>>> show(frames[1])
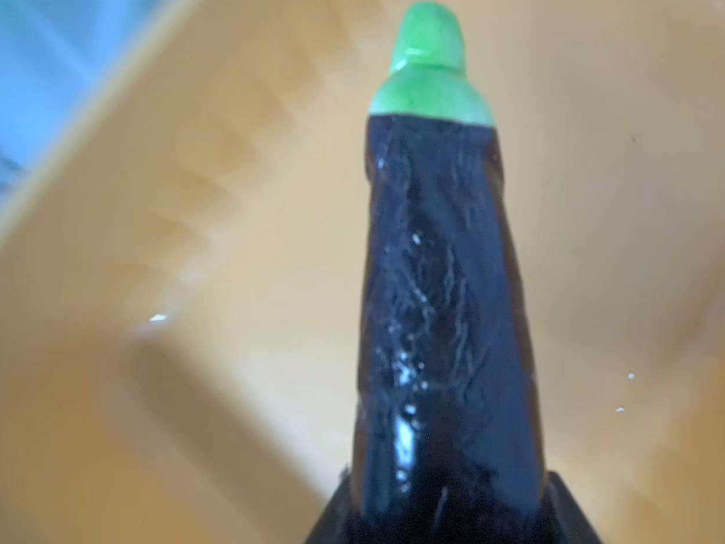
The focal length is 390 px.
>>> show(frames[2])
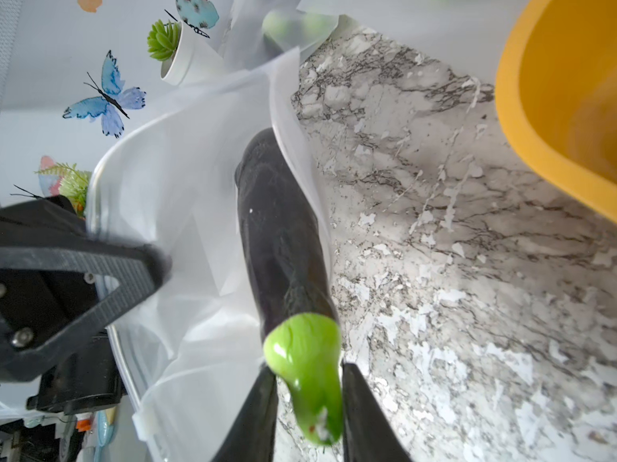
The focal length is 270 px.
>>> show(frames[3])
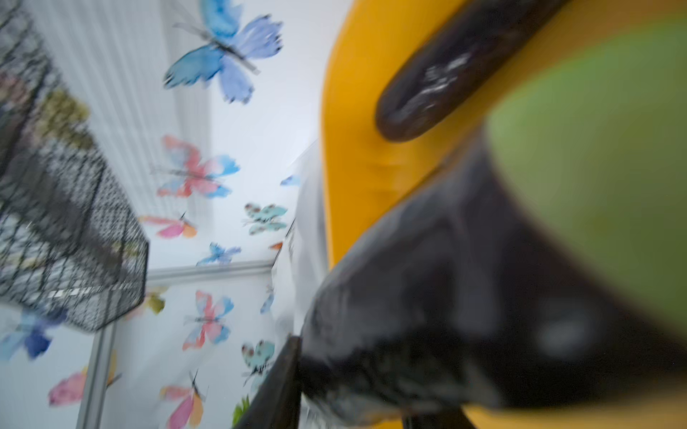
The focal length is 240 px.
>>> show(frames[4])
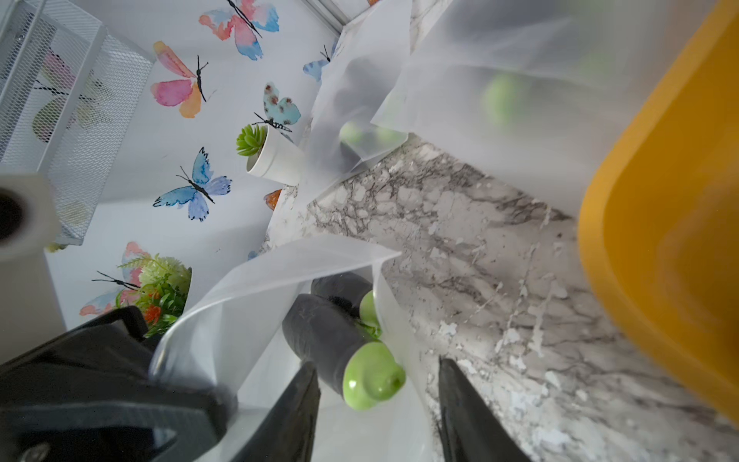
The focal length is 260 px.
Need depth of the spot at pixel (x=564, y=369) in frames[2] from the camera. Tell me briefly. 13.3 centimetres or so.
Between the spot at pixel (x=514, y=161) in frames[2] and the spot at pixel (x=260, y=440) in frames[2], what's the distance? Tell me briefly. Approximately 18.5 centimetres.
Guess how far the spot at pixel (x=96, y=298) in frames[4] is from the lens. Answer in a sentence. It's about 47.5 centimetres away.
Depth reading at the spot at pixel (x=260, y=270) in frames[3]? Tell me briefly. Looks like 78.1 centimetres.
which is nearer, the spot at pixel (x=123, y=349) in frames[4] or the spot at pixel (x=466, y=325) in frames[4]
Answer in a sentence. The spot at pixel (x=123, y=349) in frames[4] is closer.
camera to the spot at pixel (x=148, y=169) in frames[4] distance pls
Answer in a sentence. It's about 48.5 centimetres away.
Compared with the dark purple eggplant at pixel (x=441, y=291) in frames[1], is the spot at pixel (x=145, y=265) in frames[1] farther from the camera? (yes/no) Yes.
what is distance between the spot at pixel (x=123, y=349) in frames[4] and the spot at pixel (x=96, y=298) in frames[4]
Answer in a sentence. They're about 55.3 centimetres apart.
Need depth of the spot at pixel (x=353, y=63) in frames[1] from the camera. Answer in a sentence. I'd say 19.4 centimetres.
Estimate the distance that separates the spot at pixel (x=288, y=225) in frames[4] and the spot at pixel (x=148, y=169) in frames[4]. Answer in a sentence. That's roughly 28.4 centimetres.
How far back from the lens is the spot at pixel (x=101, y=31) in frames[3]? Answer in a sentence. It's about 22.0 centimetres away.
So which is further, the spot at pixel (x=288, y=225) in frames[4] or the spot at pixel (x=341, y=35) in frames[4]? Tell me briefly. The spot at pixel (x=341, y=35) in frames[4], by depth.
